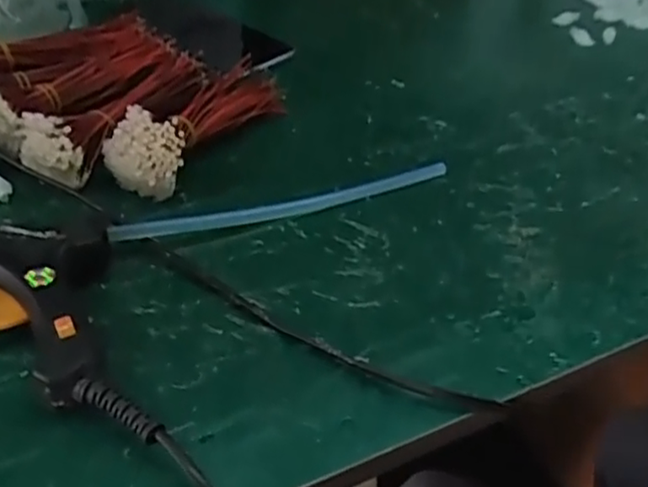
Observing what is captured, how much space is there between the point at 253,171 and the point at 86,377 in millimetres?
189

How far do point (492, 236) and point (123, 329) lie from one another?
0.669 ft

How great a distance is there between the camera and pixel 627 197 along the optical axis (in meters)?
0.414

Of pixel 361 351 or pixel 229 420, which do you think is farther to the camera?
pixel 361 351

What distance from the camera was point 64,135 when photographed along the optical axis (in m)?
0.350

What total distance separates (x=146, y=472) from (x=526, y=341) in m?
0.180

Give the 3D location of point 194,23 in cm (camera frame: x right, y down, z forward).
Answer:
(-11.2, -19.0, 56.8)

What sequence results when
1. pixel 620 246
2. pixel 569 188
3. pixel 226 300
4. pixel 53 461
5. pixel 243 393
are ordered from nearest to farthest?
pixel 53 461
pixel 243 393
pixel 226 300
pixel 620 246
pixel 569 188

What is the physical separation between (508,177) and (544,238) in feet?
0.191

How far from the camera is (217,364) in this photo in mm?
286

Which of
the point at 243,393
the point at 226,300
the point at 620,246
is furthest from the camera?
the point at 620,246

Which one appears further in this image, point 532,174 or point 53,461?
point 532,174

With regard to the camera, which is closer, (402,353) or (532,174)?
(402,353)

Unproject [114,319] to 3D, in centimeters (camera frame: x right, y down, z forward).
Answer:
(-9.5, 3.5, 29.8)

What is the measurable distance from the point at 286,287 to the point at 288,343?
0.037 m

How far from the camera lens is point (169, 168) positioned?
0.354 m

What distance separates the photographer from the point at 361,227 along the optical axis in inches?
14.40

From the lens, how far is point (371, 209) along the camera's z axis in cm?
37.9

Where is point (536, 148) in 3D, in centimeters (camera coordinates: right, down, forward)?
(14.4, -6.4, 44.5)

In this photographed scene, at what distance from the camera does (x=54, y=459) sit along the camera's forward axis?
0.804ft

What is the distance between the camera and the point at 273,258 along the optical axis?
0.342 meters

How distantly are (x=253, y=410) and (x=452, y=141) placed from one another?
25.2cm

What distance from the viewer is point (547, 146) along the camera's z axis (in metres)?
0.448
